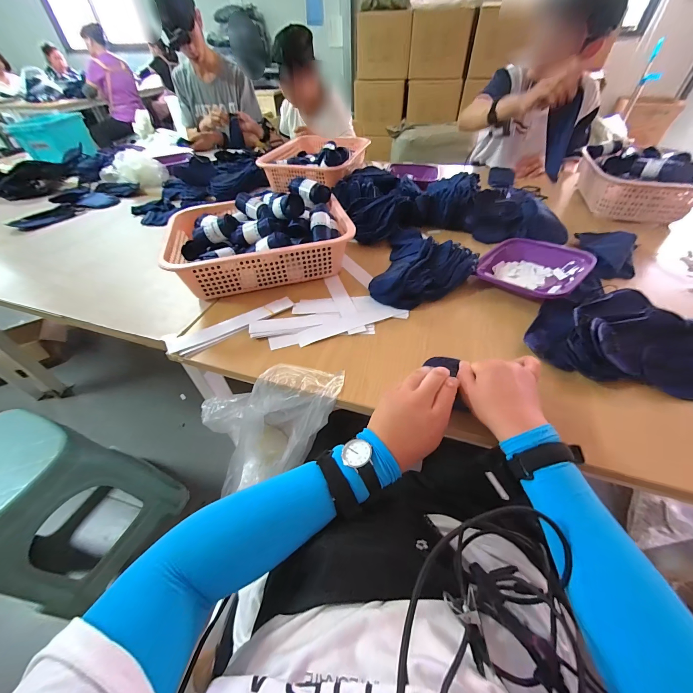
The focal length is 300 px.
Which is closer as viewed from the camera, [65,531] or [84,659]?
[84,659]

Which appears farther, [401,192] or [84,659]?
[401,192]

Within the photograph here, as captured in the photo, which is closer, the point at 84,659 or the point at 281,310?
the point at 84,659

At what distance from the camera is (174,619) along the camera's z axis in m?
0.27

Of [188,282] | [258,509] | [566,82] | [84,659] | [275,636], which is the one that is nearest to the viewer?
[84,659]

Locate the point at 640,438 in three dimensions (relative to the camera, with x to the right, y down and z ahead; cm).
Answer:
(39.0, 12.2, 39.5)

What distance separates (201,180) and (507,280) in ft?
3.43

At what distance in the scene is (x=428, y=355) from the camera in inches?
19.78

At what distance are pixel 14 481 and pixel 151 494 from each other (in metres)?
0.34

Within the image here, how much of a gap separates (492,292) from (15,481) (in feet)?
3.80

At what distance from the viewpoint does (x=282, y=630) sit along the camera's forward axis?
0.966 feet

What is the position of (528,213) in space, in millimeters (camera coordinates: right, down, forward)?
(442, -323, 723)

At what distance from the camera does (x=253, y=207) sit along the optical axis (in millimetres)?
687

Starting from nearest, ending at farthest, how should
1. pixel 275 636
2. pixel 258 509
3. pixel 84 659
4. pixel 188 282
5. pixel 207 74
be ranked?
pixel 84 659
pixel 275 636
pixel 258 509
pixel 188 282
pixel 207 74

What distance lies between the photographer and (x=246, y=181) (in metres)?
1.02

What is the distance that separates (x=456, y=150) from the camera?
224.3 centimetres

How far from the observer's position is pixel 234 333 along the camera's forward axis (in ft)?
1.80

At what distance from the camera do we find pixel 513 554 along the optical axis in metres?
0.38

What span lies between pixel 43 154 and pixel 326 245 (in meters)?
1.66

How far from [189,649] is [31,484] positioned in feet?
2.35

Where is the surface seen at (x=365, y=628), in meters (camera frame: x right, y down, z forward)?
(0.017, 0.257, 0.271)

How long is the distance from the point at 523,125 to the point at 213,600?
1580 millimetres

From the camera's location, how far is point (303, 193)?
2.351ft
